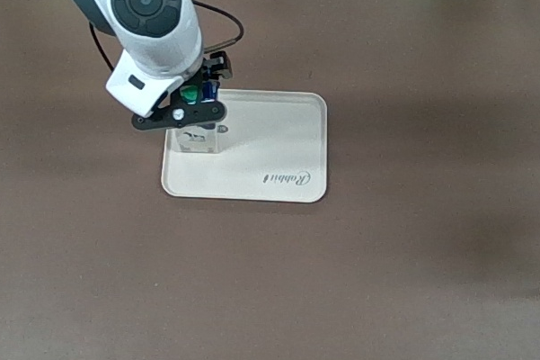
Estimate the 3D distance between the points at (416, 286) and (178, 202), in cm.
44.9
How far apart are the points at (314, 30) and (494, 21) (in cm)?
36.8
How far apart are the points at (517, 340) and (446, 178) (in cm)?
29.8
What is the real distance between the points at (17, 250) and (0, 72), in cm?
37.1
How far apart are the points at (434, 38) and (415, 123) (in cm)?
19.8
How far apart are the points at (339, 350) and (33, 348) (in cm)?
52.0
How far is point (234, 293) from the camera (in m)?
1.034
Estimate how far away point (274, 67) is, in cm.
118.8
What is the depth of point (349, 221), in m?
1.074
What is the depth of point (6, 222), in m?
1.090
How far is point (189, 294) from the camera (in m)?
1.039
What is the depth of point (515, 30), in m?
1.210
